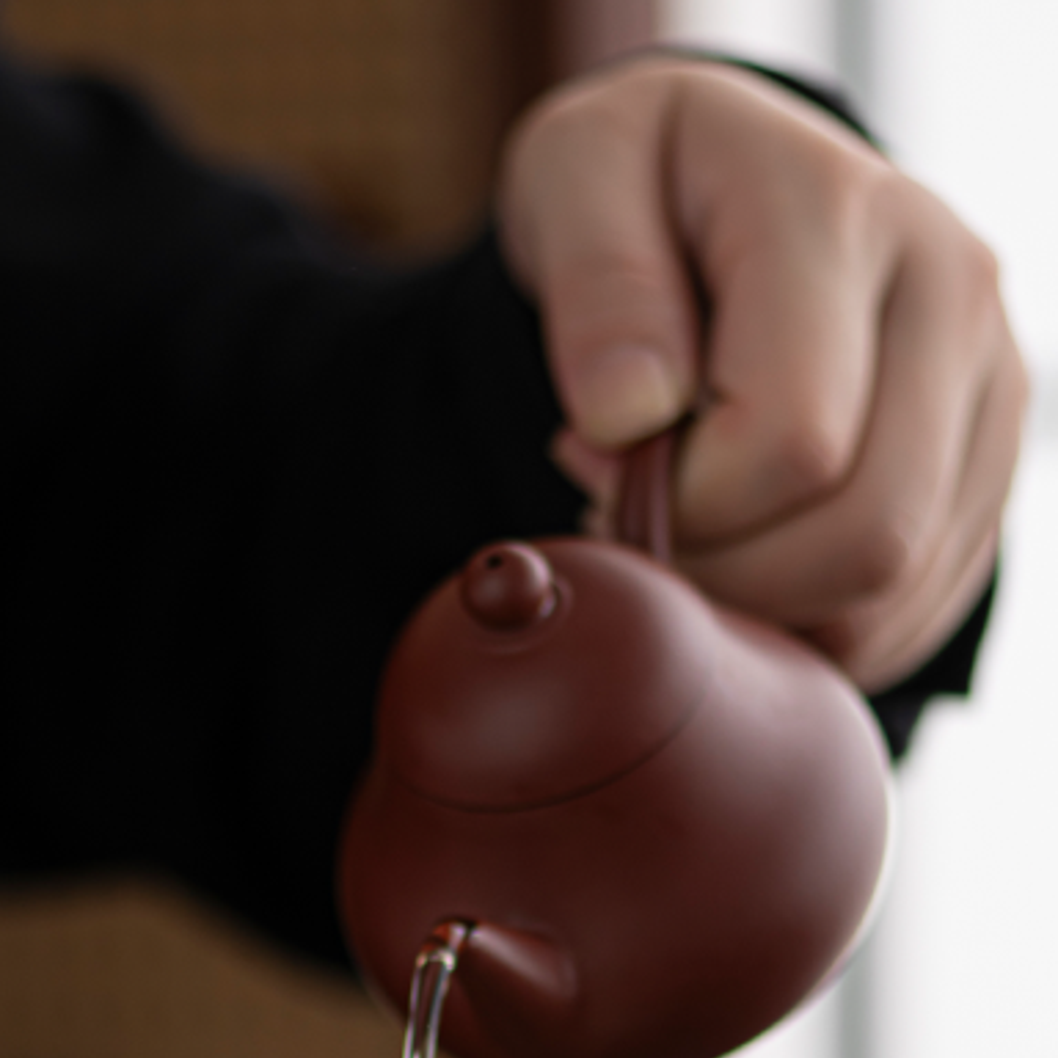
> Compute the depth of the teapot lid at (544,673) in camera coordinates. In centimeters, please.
78.2 cm
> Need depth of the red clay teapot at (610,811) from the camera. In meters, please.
0.787 m
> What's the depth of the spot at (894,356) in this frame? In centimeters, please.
84.3 cm
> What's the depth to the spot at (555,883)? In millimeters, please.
792 mm
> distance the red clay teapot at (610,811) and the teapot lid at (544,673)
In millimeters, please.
24 mm
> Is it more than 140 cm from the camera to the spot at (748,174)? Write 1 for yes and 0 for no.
0
